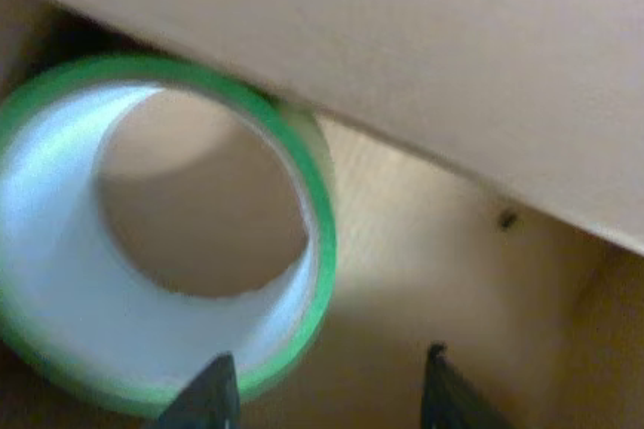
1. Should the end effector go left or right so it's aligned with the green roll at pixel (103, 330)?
left
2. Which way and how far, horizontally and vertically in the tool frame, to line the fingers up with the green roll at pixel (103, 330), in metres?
left 0.071 metres / down 0.028 metres
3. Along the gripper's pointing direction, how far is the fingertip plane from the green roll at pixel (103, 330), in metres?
~0.047 metres
